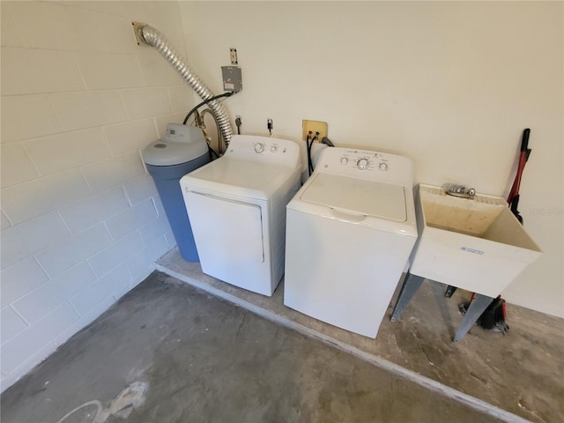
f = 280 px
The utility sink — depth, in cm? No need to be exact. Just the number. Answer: 136
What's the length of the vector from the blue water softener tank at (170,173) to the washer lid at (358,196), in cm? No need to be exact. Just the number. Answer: 116
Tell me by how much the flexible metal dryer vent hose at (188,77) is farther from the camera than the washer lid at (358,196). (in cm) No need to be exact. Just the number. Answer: 40
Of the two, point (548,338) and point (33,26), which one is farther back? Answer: point (548,338)
